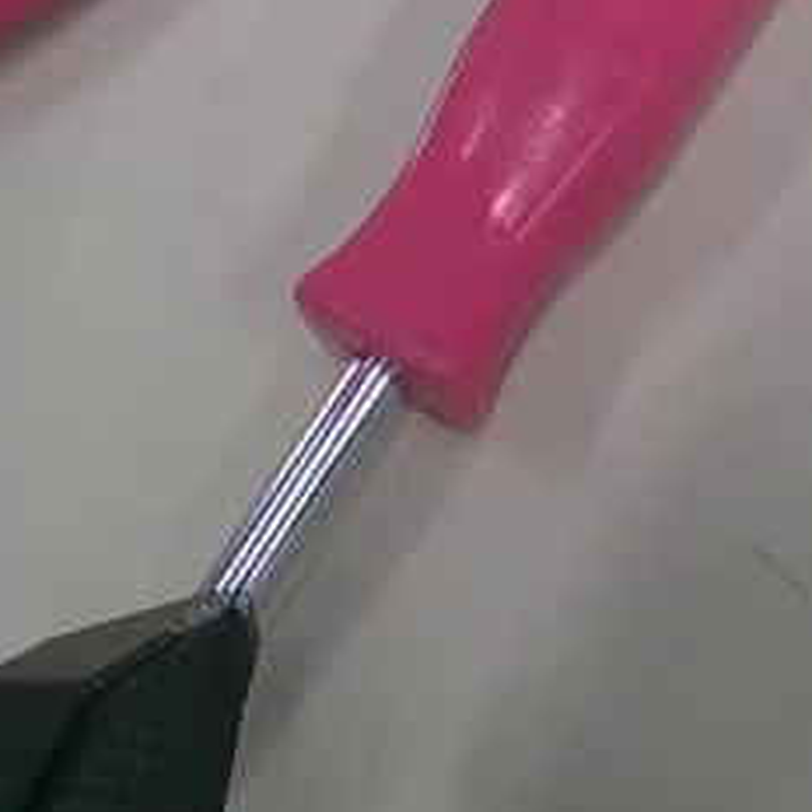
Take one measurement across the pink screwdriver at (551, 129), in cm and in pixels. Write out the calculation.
True size ~ 2.0 cm
Endpoints: (455, 62), (635, 188)
Size in pixels = sqrt((635 - 455)**2 + (188 - 62)**2) = 220 px
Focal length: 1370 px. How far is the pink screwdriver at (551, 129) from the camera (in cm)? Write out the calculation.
Depth = focal length * true size / size in pixels = 1370 * 2.0 / 220 = 12.5 cm
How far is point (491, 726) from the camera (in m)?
0.122
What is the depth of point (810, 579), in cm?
12.6
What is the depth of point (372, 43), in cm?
14.2
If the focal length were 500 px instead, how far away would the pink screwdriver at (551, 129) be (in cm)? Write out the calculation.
Depth = focal length * true size / size in pixels = 500 * 2.0 / 220 = 4.5 cm
